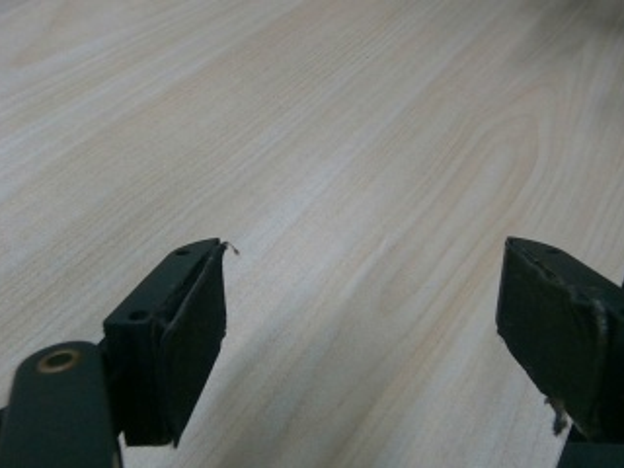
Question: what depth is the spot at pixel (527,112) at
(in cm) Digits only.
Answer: 19.3

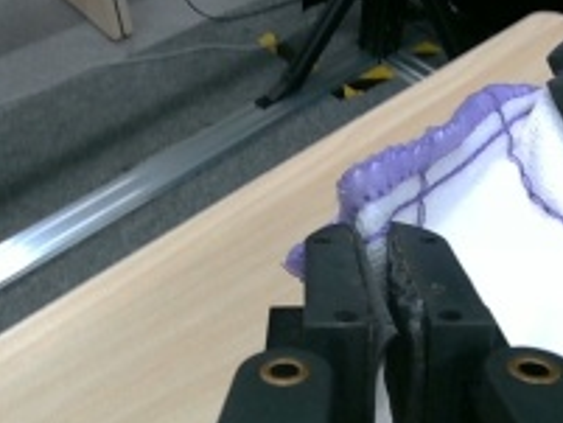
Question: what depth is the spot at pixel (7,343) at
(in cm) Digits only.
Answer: 32.1

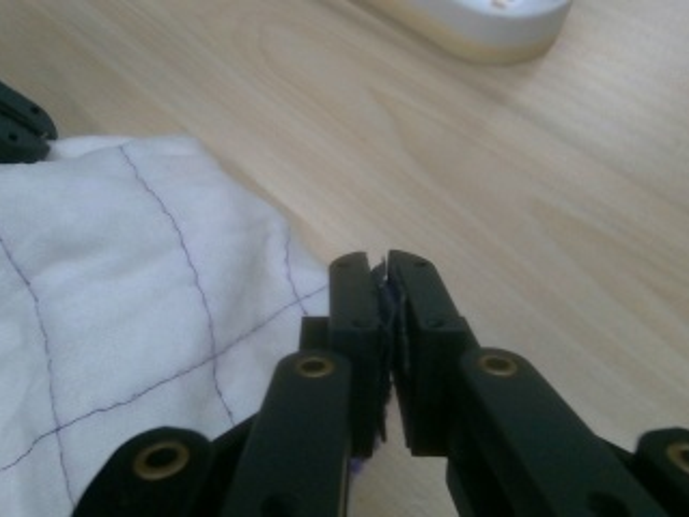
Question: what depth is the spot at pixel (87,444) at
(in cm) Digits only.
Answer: 12.0

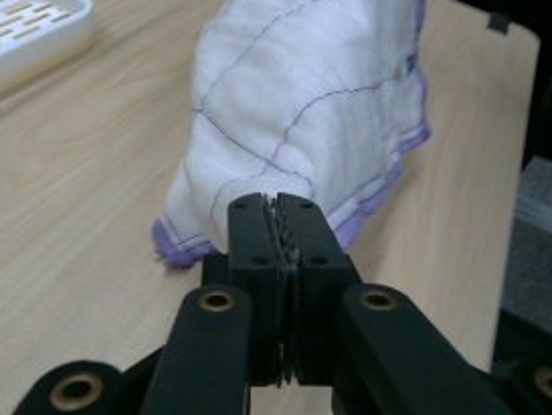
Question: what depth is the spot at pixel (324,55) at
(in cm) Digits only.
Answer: 16.9

